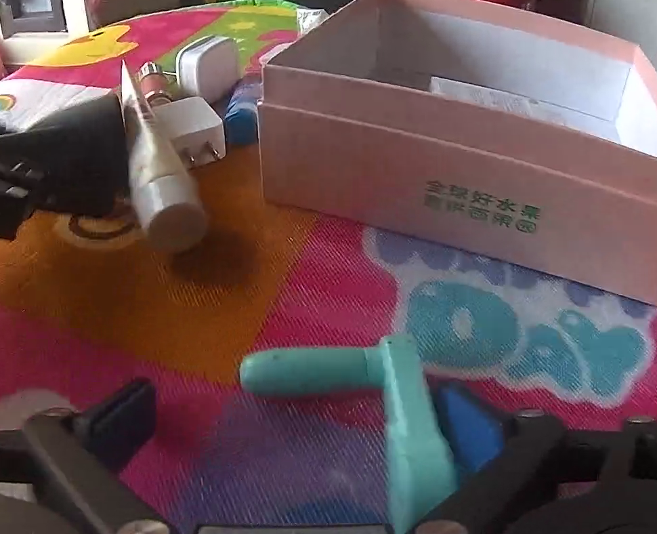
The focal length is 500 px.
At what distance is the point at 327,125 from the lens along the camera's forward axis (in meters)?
0.200

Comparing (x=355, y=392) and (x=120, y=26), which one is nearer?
(x=355, y=392)

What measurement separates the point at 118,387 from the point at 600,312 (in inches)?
7.60

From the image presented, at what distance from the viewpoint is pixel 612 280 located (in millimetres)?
195

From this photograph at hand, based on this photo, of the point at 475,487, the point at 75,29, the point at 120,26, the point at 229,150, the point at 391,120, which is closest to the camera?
the point at 475,487

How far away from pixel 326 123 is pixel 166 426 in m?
0.130

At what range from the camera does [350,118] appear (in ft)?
0.639

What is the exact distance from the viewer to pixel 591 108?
0.322 m

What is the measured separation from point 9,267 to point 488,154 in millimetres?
212

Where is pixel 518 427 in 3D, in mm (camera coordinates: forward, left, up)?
(89, -37, -31)

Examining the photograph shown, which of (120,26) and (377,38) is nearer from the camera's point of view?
(377,38)

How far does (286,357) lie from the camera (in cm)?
15.7

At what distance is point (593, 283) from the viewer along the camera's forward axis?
20.0cm

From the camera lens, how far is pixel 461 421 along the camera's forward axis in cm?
11.1

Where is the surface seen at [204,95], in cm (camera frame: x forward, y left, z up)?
(30.0, 7.8, 10.9)

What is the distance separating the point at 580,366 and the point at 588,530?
13.6 cm

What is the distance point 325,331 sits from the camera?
0.601 ft

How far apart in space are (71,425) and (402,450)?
0.232 ft

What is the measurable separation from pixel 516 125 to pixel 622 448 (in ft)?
0.426

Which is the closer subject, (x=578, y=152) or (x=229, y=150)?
(x=578, y=152)

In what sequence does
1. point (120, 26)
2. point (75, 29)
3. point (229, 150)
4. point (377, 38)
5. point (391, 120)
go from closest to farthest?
point (391, 120)
point (229, 150)
point (377, 38)
point (120, 26)
point (75, 29)

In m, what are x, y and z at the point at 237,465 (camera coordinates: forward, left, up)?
(0.143, 0.027, -0.060)

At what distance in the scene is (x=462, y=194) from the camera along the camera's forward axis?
19.7cm
